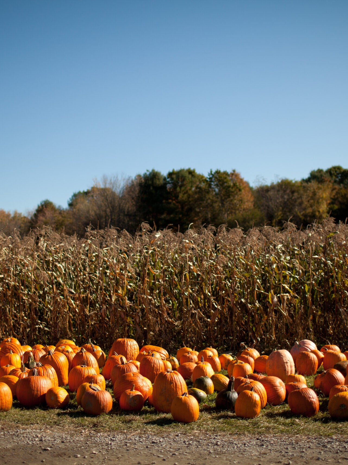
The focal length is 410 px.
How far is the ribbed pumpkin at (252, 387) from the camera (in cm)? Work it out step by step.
Opposite edges: (236, 387), (265, 406)
Actual size ≈ 31.0 cm
Size in pixels = √((265 − 236)² + (406 − 387)²) = 35 px
Distance = focal length × actual size / size in pixels = 410 × 31.0 / 35 = 363.1 cm
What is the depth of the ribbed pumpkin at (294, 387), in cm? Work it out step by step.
Opposite edges: (286, 398), (307, 385)
Actual size ≈ 22.6 cm
Size in pixels = √((307 − 286)² + (398 − 385)²) = 25 px
Distance = focal length × actual size / size in pixels = 410 × 22.6 / 25 = 370.6 cm
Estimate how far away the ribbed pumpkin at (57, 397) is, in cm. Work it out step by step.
Opposite edges: (45, 397), (69, 397)
Actual size ≈ 23.2 cm
Size in pixels = 69 − 45 = 24 px
Distance = focal length × actual size / size in pixels = 410 × 23.2 / 24 = 396.3 cm
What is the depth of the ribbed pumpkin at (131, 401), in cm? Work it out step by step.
Opposite edges: (119, 400), (144, 400)
Actual size ≈ 23.4 cm
Size in pixels = 144 − 119 = 25 px
Distance = focal length × actual size / size in pixels = 410 × 23.4 / 25 = 383.8 cm
